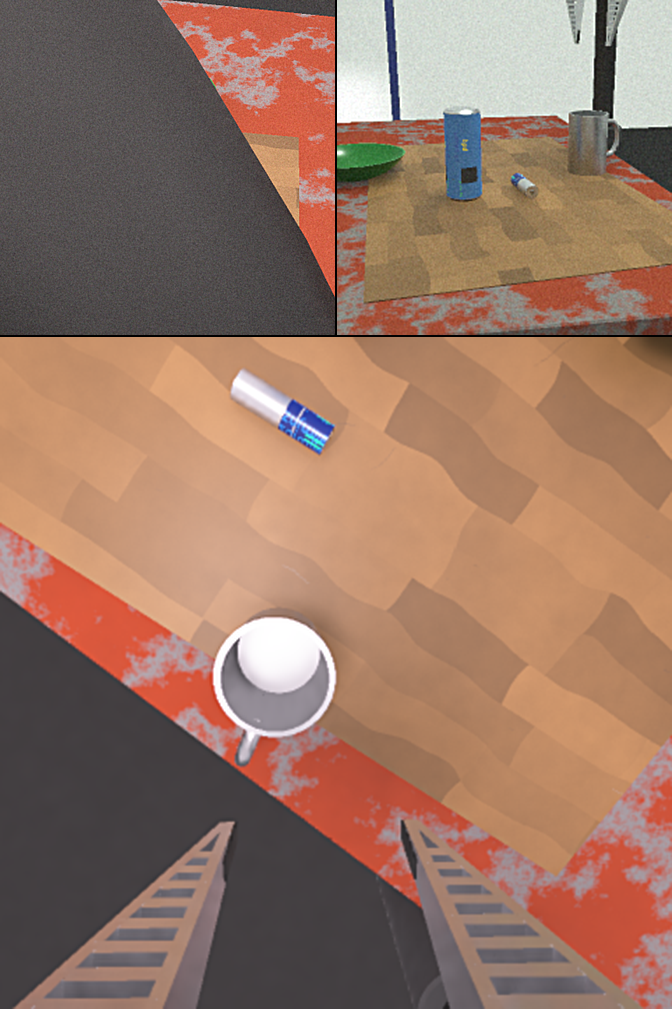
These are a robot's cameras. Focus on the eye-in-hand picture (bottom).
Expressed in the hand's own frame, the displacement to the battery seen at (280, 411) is 0.024 m left, 0.189 m up and 0.199 m forward.
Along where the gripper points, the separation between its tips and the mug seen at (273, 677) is 0.211 m.
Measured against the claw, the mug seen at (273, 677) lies left.
